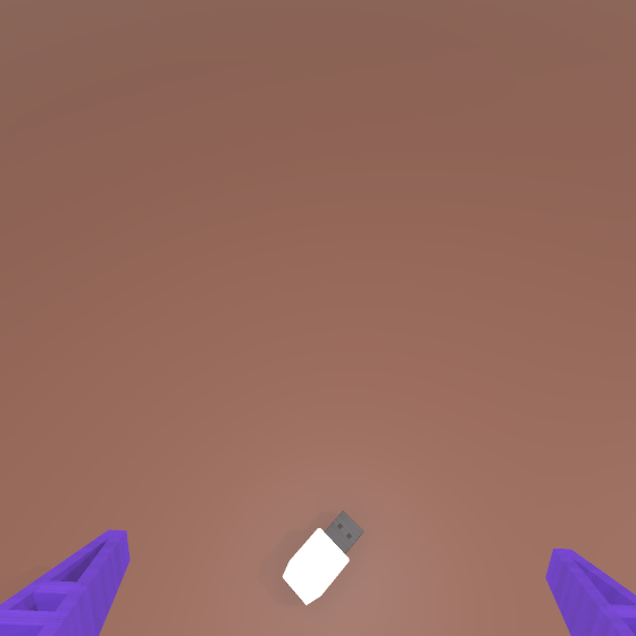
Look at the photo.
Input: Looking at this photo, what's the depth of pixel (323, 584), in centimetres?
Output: 17.4 cm
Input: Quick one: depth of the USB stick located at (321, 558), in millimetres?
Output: 179 mm
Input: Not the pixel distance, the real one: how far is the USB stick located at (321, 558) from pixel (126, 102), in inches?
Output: 14.7 in
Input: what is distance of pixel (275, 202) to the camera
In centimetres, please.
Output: 29.9 cm
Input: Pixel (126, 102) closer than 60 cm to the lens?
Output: yes
